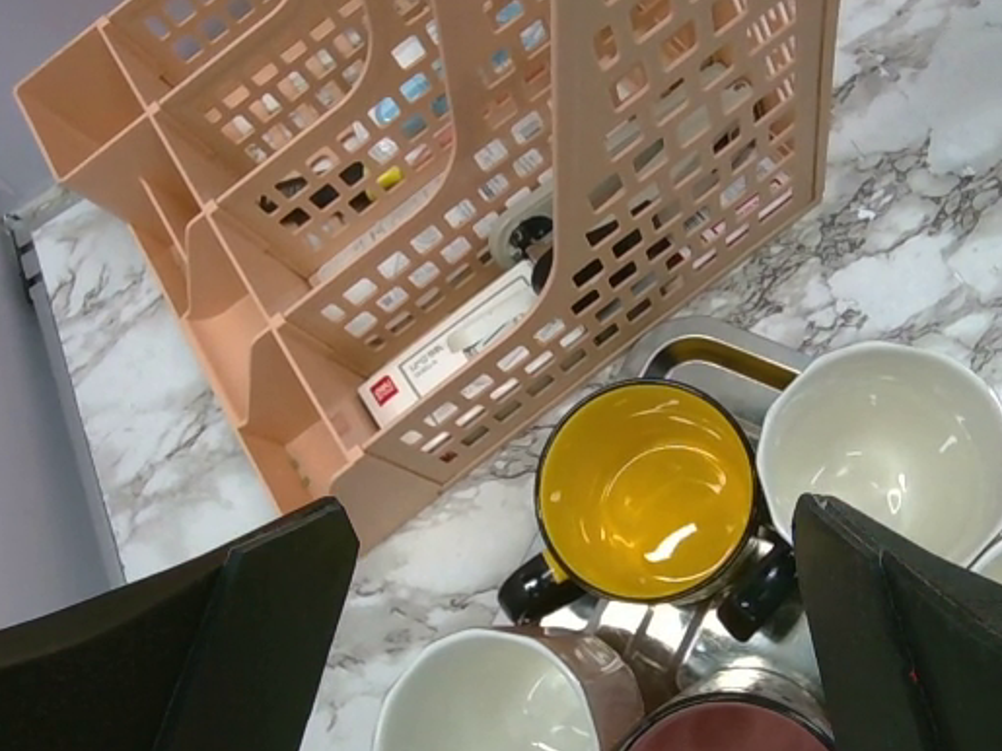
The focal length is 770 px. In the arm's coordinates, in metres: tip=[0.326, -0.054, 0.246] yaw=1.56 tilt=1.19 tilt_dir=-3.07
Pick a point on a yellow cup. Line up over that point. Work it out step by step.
Yellow cup: at (644, 489)
Going straight down, the gripper lands at: (675, 585)
Gap right in the picture ~ -0.023 m
Gap up in the picture ~ 0.054 m
Picture right, in the arm's axes = (cos(yaw), sin(yaw)) = (cos(1.56), sin(1.56)) = (0.011, 1.000)
Picture up, in the arm's axes = (-sin(yaw), cos(yaw)) = (-1.000, 0.011)
Move = gap right * picture right + gap up * picture up = -0.023 * (0.011, 1.000) + 0.054 * (-1.000, 0.011) = (-0.054, -0.022) m
Target = tip + move = (0.326, -0.054) + (-0.054, -0.022) = (0.272, -0.076) m
Length of the move = sqrt((-0.054)**2 + (-0.022)**2) = 0.058 m
Lined up to begin with (within 0.02 m)? 0.058 >= 0.02, so no
